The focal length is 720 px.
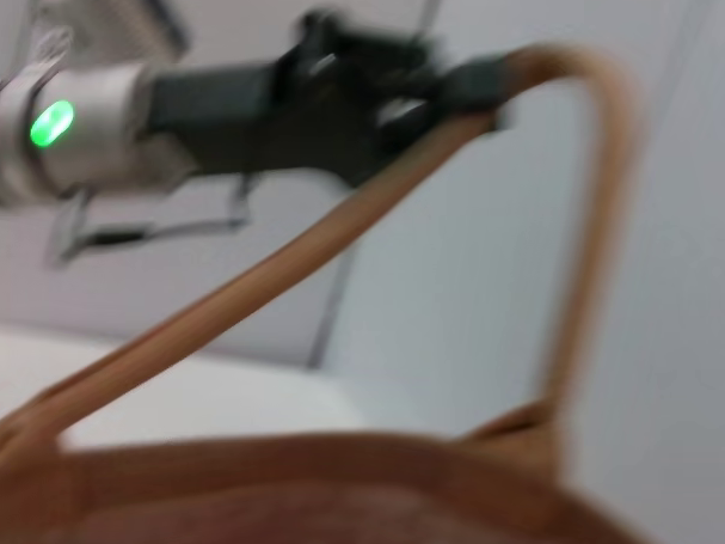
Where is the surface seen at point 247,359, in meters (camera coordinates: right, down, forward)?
(-0.148, 0.112, 0.931)

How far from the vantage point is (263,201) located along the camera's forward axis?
2.873ft

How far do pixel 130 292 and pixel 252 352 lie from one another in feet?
0.560

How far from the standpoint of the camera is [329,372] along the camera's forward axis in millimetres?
923

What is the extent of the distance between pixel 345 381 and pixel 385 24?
1.390 ft

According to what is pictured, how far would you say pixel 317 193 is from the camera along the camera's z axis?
0.894 metres

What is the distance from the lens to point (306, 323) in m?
0.943

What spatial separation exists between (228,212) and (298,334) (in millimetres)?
188

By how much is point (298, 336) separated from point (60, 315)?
11.26 inches

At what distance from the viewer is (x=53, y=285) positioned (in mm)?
822

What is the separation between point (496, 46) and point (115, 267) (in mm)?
486

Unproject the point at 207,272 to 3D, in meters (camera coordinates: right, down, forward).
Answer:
(-0.189, 0.000, 0.879)

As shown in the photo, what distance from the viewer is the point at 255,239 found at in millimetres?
886

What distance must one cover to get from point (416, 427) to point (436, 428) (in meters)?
0.037

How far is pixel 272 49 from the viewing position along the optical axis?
803mm

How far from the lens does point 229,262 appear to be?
2.903 feet

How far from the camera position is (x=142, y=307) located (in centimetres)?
86.5

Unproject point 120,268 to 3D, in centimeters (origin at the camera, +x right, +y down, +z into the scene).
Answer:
(-28.1, -0.4, 84.2)
